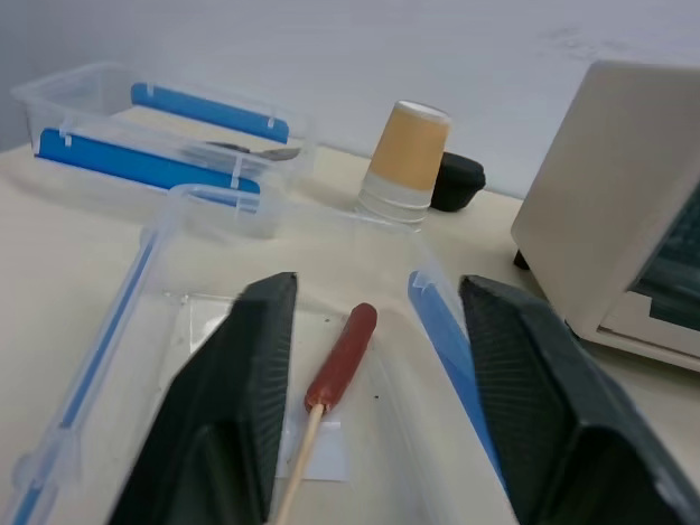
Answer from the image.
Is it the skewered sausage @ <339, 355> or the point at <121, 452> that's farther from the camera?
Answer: My answer is the skewered sausage @ <339, 355>.
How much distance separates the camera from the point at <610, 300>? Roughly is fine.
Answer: Depth: 28 centimetres.
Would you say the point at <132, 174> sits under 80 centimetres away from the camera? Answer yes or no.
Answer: yes
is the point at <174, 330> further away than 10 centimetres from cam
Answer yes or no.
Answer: yes
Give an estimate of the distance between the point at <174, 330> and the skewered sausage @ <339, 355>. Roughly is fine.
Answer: Approximately 8 centimetres.
